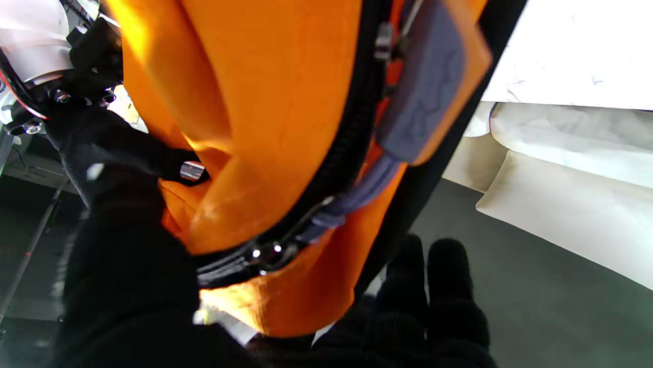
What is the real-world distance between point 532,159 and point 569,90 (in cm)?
26.7

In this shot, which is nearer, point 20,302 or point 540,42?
point 540,42

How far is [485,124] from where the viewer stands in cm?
62.6

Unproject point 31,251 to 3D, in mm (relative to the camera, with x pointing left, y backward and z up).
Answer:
(2904, -2745, -563)

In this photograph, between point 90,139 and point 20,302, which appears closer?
point 90,139

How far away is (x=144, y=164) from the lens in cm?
18.5

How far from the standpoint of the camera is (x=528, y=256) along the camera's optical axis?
1.659ft

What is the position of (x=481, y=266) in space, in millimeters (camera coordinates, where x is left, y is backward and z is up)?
(-313, -538, -138)

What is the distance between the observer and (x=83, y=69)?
0.657 feet

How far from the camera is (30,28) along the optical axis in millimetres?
195

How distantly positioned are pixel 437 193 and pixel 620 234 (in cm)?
30.6

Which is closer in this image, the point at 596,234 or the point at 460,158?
the point at 596,234

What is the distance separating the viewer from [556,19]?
0.824 ft

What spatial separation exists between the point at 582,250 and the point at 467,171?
0.824ft

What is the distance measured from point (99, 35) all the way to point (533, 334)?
0.665 meters

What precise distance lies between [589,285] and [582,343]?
90 millimetres

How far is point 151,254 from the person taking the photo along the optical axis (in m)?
0.063

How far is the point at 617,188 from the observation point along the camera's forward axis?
1.497 ft

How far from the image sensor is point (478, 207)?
0.591 m

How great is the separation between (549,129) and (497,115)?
102 millimetres

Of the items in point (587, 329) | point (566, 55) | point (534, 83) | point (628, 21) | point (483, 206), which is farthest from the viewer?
point (483, 206)

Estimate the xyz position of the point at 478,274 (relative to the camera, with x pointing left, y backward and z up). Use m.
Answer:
(-0.305, -0.536, -0.152)

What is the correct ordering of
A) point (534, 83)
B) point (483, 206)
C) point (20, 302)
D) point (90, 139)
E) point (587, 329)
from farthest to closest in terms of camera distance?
point (20, 302)
point (483, 206)
point (587, 329)
point (534, 83)
point (90, 139)
